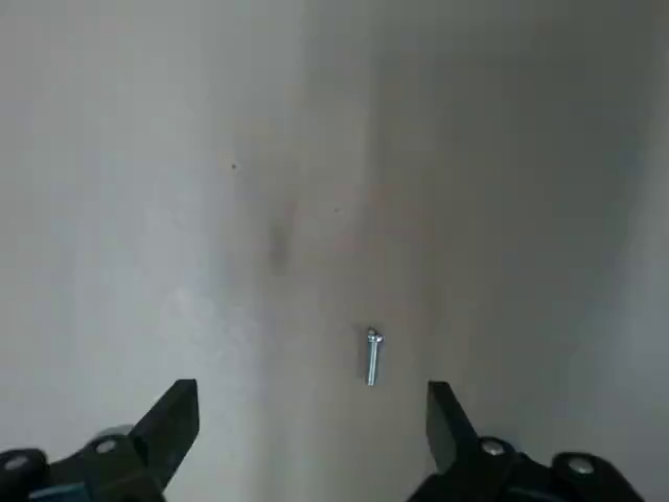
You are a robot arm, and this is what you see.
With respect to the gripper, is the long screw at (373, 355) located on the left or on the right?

Right

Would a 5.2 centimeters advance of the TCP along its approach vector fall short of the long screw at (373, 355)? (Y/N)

Y

